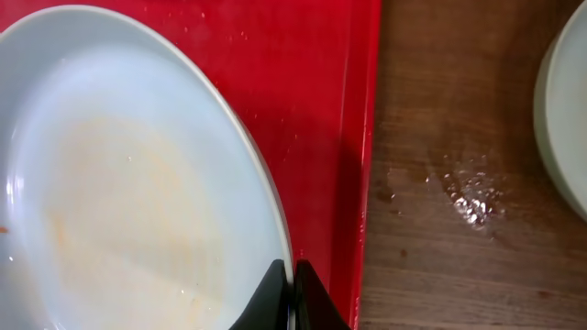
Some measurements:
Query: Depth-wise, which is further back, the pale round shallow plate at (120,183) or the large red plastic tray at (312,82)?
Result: large red plastic tray
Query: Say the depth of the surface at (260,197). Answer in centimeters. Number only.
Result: 10.8
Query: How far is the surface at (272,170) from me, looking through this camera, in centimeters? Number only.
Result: 18.0
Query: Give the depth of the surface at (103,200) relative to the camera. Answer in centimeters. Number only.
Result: 13.0
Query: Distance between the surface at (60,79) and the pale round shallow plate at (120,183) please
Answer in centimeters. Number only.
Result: 5.1
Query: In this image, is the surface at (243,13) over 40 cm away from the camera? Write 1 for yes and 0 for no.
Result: 0
